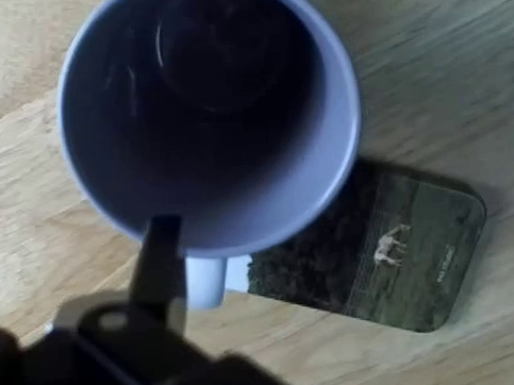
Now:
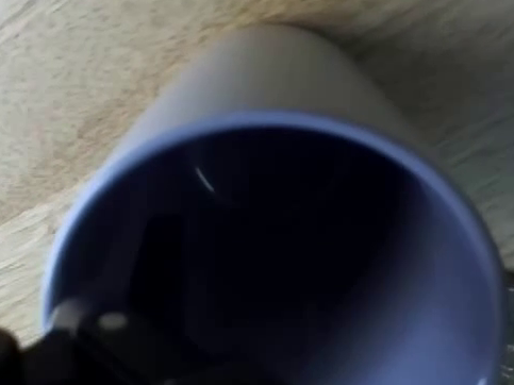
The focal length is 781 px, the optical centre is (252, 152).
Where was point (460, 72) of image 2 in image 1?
[368, 4]
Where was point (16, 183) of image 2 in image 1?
[19, 80]
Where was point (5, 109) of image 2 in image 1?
[15, 18]
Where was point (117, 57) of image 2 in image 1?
out of view
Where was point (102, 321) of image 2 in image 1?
on the gripper
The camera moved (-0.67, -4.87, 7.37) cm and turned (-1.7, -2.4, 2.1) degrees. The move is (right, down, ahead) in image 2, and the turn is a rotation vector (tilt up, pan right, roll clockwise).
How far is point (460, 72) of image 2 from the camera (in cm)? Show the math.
Match in image 1: (368, 4)
Lens distortion: small
Without the rotation = (368, 4) rotated by (1.7, 2.4, -2.1) degrees = (396, -26)
Shift in y = -26 - 72 = -98 px
Pixels from centre = -26 - 152 = -178 px
Depth = (focal length * move down - pixels from centre * move ahead) / shift = (781 * (-4.87) - (-178) * 7.37) / (-98) = (-3803.47 - (-1311.86)) / (-98) = -2491.61 / (-98) = 25.4 cm
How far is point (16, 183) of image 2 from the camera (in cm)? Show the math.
Match in image 1: (19, 80)
Lens distortion: small
Without the rotation = (19, 80) rotated by (1.7, 2.4, -2.1) degrees = (51, 65)
Shift in y = 65 - 183 = -118 px
Pixels from centre = 65 - 152 = -87 px
Depth = (focal length * move down - pixels from centre * move ahead) / shift = (781 * (-4.87) - (-87) * 7.37) / (-118) = (-3803.47 - (-641.19)) / (-118) = -3162.28 / (-118) = 26.8 cm
